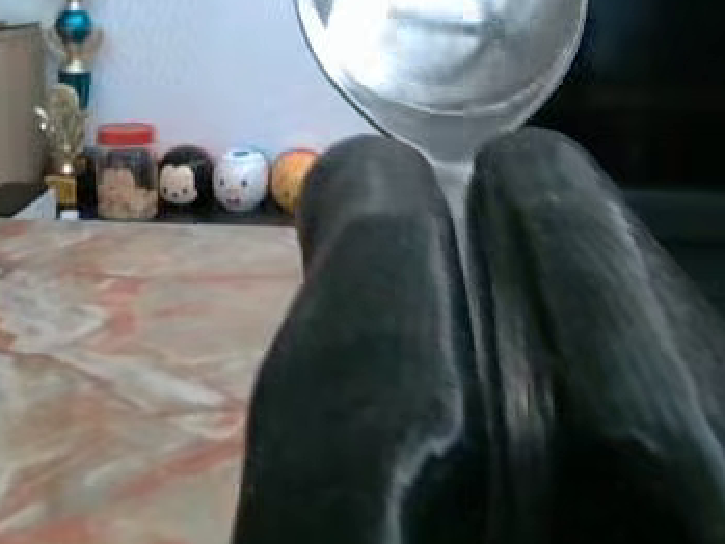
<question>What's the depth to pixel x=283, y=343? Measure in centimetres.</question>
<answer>roughly 6.7 cm</answer>
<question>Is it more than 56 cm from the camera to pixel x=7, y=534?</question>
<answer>no</answer>
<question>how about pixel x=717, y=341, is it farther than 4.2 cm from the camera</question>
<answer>yes</answer>
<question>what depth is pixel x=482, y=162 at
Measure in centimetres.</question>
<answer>roughly 9.2 cm</answer>
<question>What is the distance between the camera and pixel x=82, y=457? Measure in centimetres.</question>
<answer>roughly 47.2 cm</answer>
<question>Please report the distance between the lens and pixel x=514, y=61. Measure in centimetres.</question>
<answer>roughly 11.1 cm</answer>
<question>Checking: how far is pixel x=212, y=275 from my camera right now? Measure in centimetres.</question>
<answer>roughly 76.2 cm</answer>
